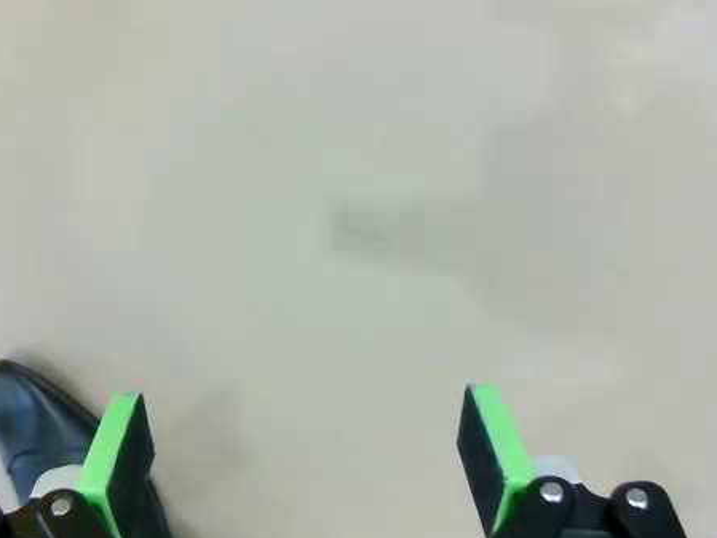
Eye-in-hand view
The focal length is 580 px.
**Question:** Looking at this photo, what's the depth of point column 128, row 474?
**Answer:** 11.5 cm.

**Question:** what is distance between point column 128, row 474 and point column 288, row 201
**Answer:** 20.2 cm.

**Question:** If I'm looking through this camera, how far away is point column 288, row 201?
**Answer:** 30.0 cm.

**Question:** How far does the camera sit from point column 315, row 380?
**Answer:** 31.9 cm.

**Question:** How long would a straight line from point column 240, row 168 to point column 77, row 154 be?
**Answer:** 10.7 cm.

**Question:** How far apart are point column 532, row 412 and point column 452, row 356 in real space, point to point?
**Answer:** 5.6 cm.

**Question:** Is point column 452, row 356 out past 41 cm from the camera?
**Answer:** No.

